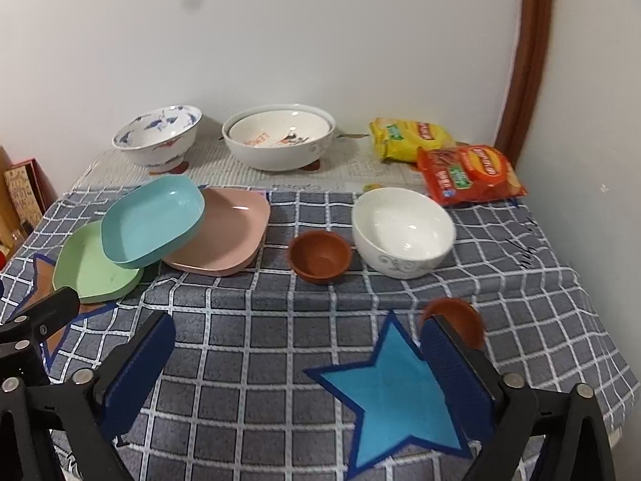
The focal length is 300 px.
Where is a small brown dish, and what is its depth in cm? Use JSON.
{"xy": [319, 255], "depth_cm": 34.4}
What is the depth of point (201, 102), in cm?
55.7
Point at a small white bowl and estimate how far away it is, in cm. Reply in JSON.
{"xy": [402, 234], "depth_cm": 35.6}
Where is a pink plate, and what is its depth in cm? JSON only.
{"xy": [225, 244], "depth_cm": 37.0}
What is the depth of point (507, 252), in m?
0.343
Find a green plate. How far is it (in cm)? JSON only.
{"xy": [84, 267], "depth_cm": 34.0}
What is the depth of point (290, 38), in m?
0.479
